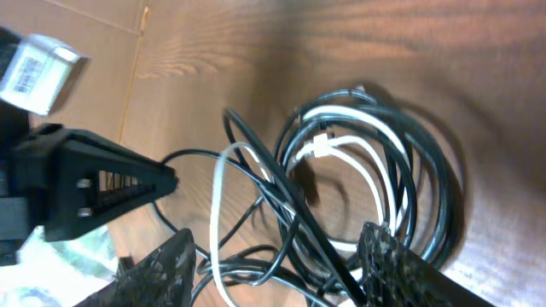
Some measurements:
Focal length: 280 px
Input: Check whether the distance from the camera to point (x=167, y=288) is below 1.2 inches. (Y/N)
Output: N
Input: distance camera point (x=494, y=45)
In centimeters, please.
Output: Approximately 13.3 centimeters.
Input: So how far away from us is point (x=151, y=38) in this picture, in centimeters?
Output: The camera is 71.5 centimeters from point (x=151, y=38).
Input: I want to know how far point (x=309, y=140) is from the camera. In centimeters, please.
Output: 21.8 centimeters.
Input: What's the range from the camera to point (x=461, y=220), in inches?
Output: Roughly 5.3 inches from the viewpoint.
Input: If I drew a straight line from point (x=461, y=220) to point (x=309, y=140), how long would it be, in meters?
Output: They're about 0.113 meters apart.
